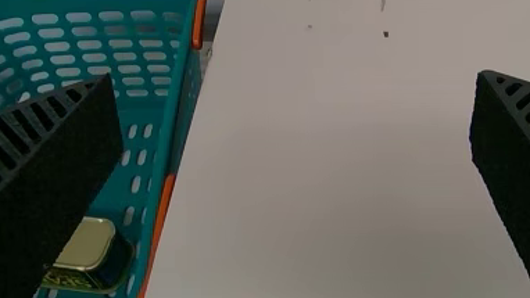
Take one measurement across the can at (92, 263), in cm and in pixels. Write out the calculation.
Actual span ≈ 6.9 cm
Edges: (74, 290), (116, 229)
Apparent span = √((116 - 74)² + (290 - 229)²) = 74 px
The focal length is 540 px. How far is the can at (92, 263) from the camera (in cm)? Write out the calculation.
Distance from the camera = focal length · actual span / apparent span = 540 · 6.9 / 74 = 50.4 cm
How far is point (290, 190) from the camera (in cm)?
32.2
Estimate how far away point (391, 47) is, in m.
0.40
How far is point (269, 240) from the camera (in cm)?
30.1
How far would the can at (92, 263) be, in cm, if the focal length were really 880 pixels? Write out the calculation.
Distance from the camera = focal length · actual span / apparent span = 880 · 6.9 / 74 = 82.1 cm
